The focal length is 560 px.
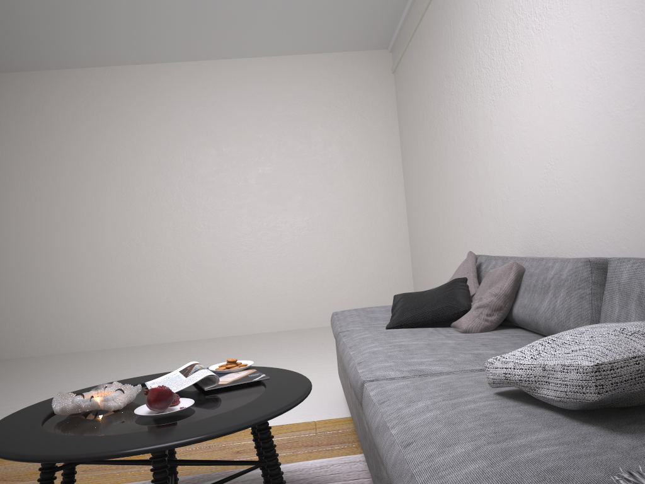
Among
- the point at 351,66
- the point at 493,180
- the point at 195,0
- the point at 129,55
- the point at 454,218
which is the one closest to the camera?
the point at 493,180

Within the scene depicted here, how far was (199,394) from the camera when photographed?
180 centimetres

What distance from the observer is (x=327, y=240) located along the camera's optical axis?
21.5 ft

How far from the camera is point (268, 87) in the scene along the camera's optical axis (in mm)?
6547

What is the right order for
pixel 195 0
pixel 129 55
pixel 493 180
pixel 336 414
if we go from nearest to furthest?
pixel 336 414, pixel 493 180, pixel 195 0, pixel 129 55

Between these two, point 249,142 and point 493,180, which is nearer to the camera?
point 493,180

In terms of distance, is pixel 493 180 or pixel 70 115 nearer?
pixel 493 180

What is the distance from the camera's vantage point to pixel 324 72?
6.60m

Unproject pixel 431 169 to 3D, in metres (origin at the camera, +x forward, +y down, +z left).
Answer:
(5.28, -0.69, -0.82)

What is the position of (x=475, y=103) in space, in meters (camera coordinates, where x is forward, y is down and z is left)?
(3.90, -0.97, -0.91)

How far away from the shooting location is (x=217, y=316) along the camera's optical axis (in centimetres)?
644

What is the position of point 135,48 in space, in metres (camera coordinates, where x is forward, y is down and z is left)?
(5.96, -2.07, 2.24)

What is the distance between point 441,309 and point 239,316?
13.9 feet

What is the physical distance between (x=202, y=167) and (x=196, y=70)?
1133 millimetres

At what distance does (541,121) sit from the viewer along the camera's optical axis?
2914 millimetres

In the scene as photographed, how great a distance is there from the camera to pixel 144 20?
530cm

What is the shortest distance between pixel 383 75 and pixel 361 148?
35.9 inches

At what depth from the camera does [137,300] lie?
6371 mm

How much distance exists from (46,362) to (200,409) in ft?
16.4

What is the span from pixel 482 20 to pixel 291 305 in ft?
12.9

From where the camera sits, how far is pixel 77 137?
636 centimetres

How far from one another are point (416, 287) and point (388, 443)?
529 centimetres

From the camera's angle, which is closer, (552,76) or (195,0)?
(552,76)
